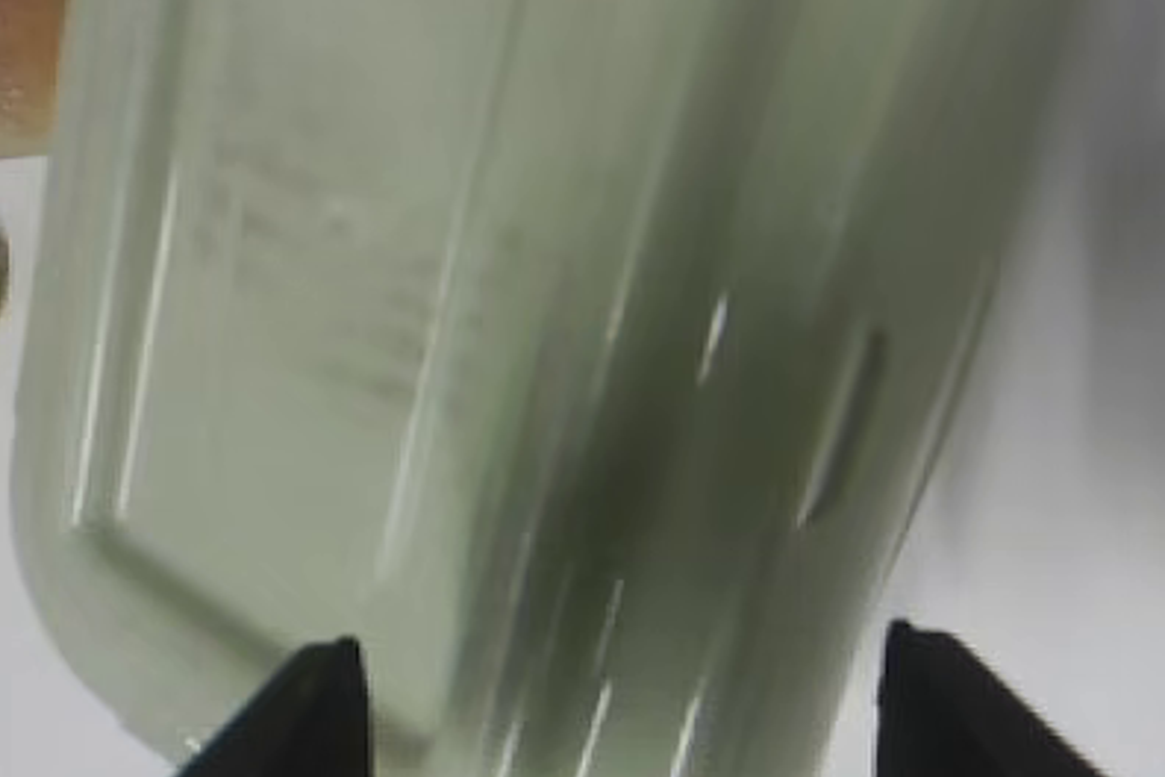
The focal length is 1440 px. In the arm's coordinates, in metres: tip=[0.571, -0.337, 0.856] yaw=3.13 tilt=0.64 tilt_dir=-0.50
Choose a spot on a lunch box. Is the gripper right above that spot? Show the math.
Lunch box: at (507, 281)
Spot straight below the gripper: (731, 671)
Gap right in the image ≈ -0.019 m
Gap up in the image ≈ 0.038 m
Image right, in the arm's axes = (cos(yaw), sin(yaw)) = (cos(3.13), sin(3.13)) = (-1.000, 0.012)
Image up, in the arm's axes = (-sin(yaw), cos(yaw)) = (-0.012, -1.000)
Move = gap right × image right + gap up × image up = -0.019 × (-1.000, 0.012) + 0.038 × (-0.012, -1.000) = (0.019, -0.038) m
Goal = tip + move = (0.571, -0.337) + (0.019, -0.038) = (0.590, -0.375) m
Distance to move = √(0.019² + (-0.038)²) = 0.042 m
Lined up (within 0.02 m)? 0.042 ≥ 0.02, so no
